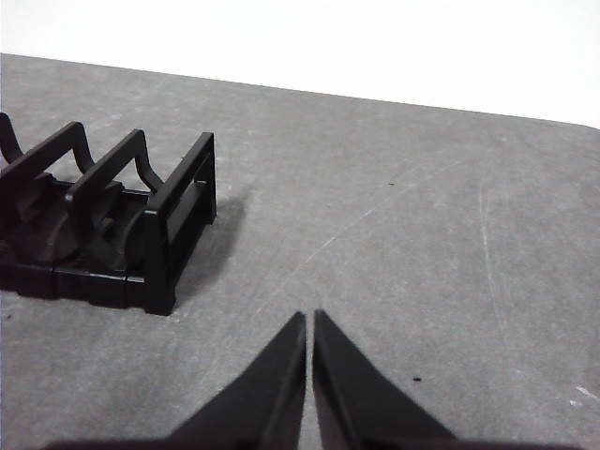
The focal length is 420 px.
What distance is the point at (501, 126) from the camera at, in millimetres?
Answer:
648 millimetres
What distance is the point at (340, 144) from the camera at, in millimetres?
Answer:
531 millimetres
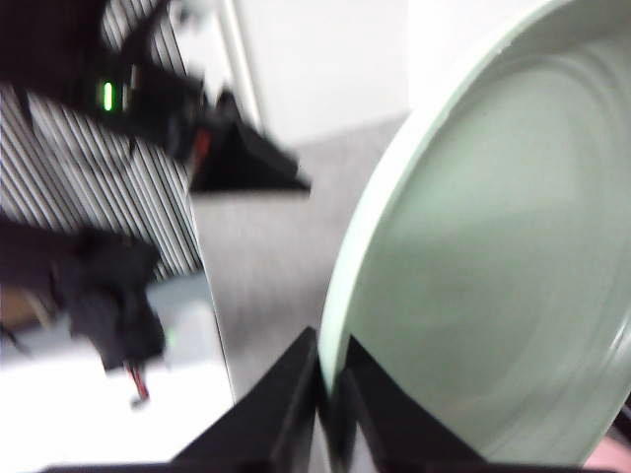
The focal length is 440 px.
What distance is the point at (576, 103) from the camera at, in millimetres?
Answer:
151 millimetres
What distance is the point at (500, 436) from the camera at, in millimetres?
Answer:
189 millimetres
